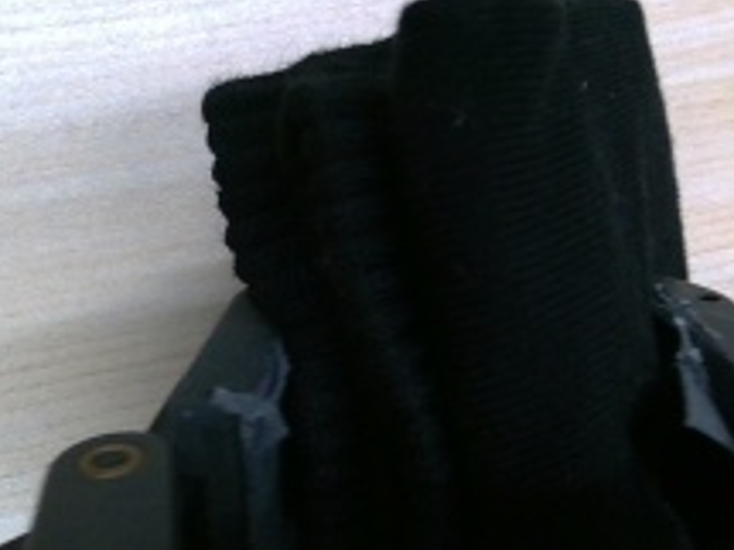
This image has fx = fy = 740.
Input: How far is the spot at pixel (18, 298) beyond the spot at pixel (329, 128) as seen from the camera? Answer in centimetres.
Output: 3.1 cm.
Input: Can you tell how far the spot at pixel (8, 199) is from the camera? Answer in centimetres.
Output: 11.0 cm.
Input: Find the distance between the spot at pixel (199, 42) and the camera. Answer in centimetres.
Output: 11.8 cm.
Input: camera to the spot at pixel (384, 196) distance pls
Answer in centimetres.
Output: 7.8 cm.
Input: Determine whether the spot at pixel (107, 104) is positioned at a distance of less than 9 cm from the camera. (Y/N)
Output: N.
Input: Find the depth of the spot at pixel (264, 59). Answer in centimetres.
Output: 12.0 cm.
